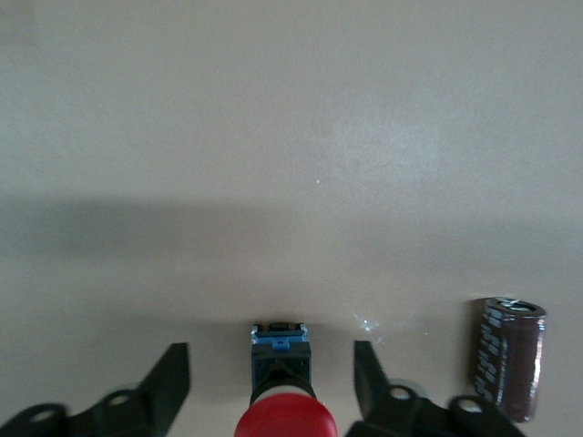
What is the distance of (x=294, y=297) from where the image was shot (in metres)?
0.198

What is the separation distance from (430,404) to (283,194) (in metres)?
0.118

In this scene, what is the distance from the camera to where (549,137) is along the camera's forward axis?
199mm

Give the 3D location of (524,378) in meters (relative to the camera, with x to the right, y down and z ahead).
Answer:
(0.124, 0.084, 0.188)

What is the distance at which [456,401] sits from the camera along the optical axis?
0.104 m

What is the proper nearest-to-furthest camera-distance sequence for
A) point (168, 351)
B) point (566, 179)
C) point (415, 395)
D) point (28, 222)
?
point (415, 395) < point (168, 351) < point (28, 222) < point (566, 179)

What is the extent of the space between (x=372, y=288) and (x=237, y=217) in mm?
86

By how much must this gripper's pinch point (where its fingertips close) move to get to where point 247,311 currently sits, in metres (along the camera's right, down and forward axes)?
(-0.016, -0.012, 0.033)

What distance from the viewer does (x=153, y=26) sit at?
0.571 feet

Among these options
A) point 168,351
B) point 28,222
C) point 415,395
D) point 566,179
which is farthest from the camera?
point 566,179

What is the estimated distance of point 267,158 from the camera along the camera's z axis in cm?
18.7

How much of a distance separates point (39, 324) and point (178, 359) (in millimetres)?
102

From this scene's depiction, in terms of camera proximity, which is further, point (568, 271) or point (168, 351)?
point (568, 271)

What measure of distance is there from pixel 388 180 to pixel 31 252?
19.3cm

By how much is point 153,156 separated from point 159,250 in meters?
0.050

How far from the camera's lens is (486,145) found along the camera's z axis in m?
0.196

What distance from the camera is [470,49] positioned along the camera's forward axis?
188 millimetres

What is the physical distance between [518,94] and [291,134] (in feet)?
0.421

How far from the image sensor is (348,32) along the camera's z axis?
0.182 m

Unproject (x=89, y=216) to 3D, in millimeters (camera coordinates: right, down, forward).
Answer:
(-107, -3, 183)

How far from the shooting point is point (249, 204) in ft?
0.621

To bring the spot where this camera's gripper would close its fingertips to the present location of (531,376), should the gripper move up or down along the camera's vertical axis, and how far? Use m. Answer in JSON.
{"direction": "down", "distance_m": 0.020}

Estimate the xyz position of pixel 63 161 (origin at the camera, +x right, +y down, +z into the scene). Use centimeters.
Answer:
(-11.8, -3.1, 17.9)

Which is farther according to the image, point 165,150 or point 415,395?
point 165,150

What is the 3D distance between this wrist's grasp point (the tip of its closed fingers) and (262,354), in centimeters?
0.6

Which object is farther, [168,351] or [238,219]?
[238,219]

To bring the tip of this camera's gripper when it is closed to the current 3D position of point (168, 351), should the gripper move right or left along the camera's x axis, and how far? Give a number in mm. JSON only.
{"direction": "left", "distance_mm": 42}
